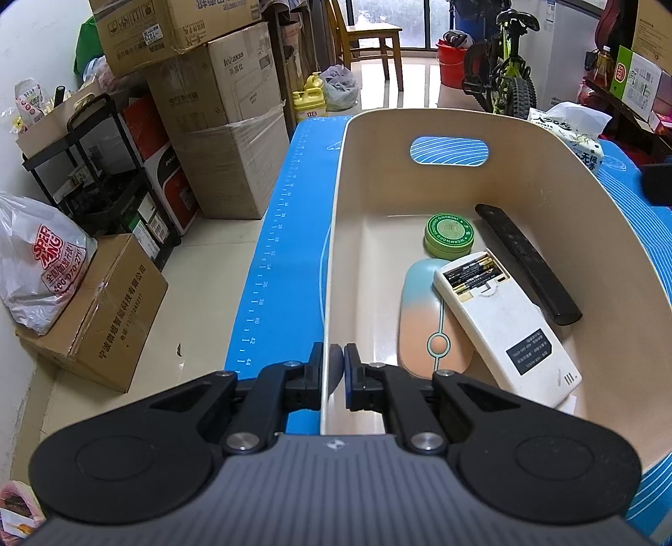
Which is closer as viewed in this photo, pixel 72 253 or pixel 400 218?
pixel 400 218

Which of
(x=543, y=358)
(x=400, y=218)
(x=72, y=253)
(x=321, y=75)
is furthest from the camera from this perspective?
(x=321, y=75)

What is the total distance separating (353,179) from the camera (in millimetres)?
240

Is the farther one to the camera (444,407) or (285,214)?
(285,214)

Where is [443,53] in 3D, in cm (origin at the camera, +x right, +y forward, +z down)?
(69.4, 157.9, -143.7)

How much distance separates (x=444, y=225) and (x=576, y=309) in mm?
149

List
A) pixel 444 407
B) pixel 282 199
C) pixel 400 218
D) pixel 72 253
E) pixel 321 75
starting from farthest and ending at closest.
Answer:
pixel 321 75 > pixel 72 253 > pixel 282 199 > pixel 400 218 > pixel 444 407

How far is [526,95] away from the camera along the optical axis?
0.522 meters

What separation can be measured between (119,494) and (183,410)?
37 mm

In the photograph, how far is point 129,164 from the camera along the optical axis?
2.524 ft

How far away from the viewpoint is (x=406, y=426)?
0.065 meters

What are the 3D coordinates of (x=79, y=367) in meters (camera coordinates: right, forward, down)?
(-0.634, 0.555, 0.230)

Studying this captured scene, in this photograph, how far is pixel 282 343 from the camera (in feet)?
0.810

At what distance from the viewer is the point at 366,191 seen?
0.295 meters

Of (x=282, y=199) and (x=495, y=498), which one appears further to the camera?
(x=282, y=199)

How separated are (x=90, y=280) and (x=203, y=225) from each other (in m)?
0.501

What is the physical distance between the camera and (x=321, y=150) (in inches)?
17.02

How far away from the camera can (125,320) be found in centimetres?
70.0

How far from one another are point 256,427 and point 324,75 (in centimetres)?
187.4

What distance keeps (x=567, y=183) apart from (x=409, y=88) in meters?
1.965

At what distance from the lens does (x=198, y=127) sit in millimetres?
778

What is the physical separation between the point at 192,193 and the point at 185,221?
106 mm

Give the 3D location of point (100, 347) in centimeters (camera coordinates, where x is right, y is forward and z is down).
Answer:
(-58.6, 60.2, 18.2)
